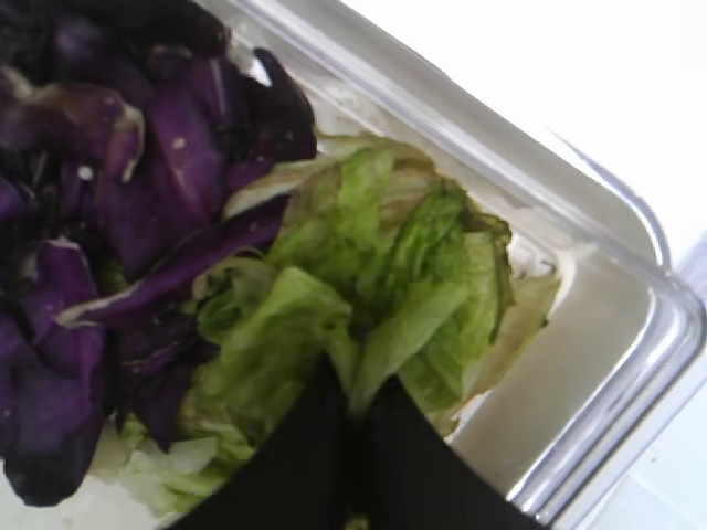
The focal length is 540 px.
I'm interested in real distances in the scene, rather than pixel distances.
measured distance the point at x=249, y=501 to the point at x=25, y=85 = 9.5 cm
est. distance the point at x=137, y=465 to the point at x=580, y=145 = 14.4 cm
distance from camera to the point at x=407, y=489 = 6.9 cm
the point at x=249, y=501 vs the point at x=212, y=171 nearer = the point at x=249, y=501
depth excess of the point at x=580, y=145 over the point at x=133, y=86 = 2.4 cm
